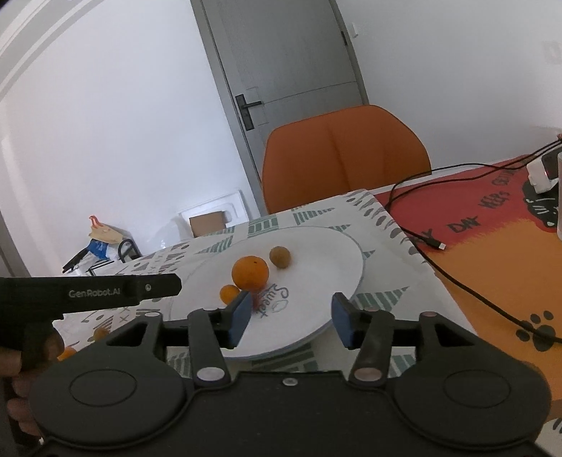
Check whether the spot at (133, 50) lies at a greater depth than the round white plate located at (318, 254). yes
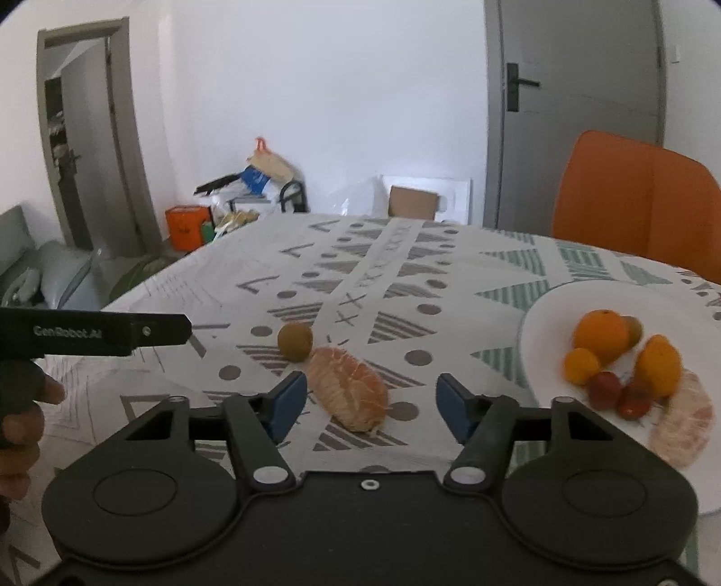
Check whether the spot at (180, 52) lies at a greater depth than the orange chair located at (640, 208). yes
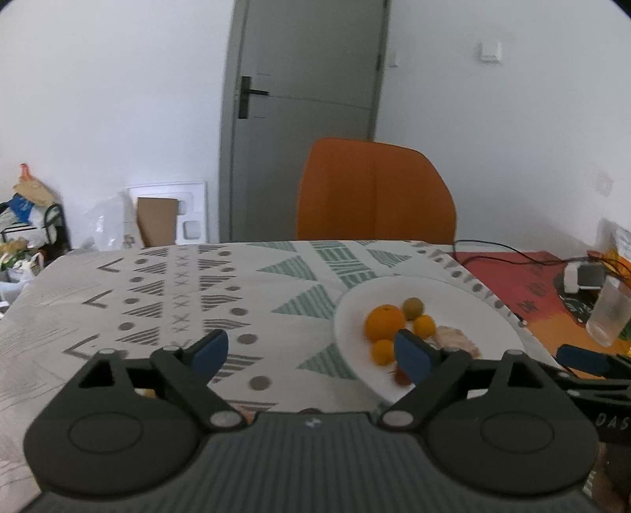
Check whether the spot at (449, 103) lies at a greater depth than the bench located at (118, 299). yes
